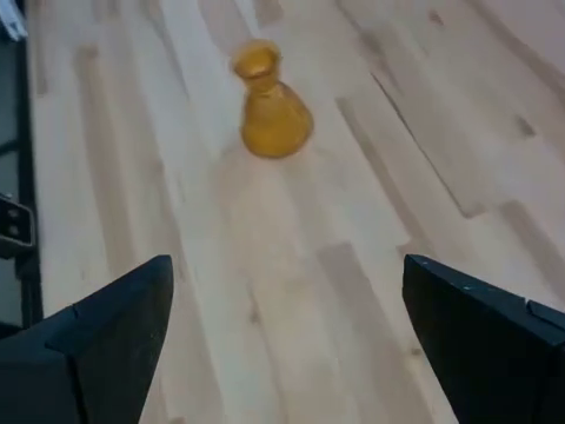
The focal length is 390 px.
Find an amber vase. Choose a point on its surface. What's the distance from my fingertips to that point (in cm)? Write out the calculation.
Where the fingertips would meet: pixel (297, 278), depth ≈ 10.9 cm
Amber vase: pixel (277, 124), depth ≈ 33.3 cm
Forward = object depth - fingertip depth = 33.3 - 10.9 = 22.4 cm
Right of the fingertips ≈ 0.4 cm
Down from the fingertips ≈ -9.5 cm
Distance = √(forward² + right² + down²) = √(22.4² + 0.4² + (-9.5)²) = 24.3 cm
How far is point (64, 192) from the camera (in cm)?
39.3
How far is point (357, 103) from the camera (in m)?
0.359
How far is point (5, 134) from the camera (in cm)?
44.8
